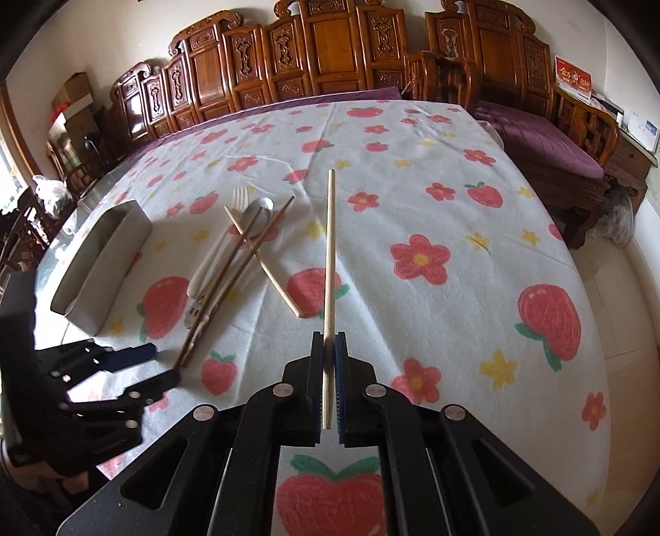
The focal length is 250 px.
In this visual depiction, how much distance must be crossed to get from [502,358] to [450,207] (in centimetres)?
16.9

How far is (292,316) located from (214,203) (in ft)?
0.739

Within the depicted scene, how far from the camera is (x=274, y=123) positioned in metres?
0.495

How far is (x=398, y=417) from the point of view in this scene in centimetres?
6.5

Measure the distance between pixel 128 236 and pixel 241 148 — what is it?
27.6cm

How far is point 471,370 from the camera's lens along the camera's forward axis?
0.153 meters

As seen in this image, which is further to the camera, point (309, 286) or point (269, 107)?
point (269, 107)

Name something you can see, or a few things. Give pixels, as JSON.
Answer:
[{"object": "pale chopstick", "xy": [329, 264]}, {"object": "floor", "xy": [619, 289]}]

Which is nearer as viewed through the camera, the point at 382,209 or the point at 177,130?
the point at 382,209

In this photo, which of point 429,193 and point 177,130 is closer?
point 429,193

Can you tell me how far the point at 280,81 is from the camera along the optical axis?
97.6 centimetres

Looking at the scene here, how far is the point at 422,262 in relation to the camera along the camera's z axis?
213mm

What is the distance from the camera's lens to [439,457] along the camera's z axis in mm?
59

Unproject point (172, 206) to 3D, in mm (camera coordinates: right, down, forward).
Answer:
(-257, -119, 350)

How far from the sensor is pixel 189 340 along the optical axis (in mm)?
200

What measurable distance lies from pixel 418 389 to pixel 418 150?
0.330 m

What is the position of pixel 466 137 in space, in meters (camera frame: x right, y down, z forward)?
(0.245, -0.249, 0.352)

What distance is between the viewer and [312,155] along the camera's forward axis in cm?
35.8
